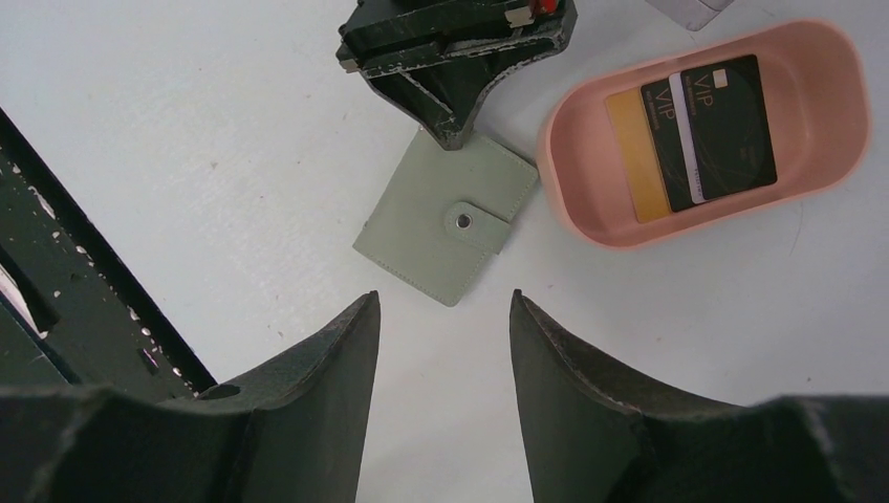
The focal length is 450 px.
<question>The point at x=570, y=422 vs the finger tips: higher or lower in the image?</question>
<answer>Lower.</answer>
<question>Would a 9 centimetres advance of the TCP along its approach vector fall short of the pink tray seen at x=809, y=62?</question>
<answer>Yes.</answer>
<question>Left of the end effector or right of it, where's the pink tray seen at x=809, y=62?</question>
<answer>Right.</answer>
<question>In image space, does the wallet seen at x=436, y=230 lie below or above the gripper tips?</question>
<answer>Above.</answer>
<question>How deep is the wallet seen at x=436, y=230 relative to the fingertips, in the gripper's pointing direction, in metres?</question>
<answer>Around 0.111 metres.</answer>
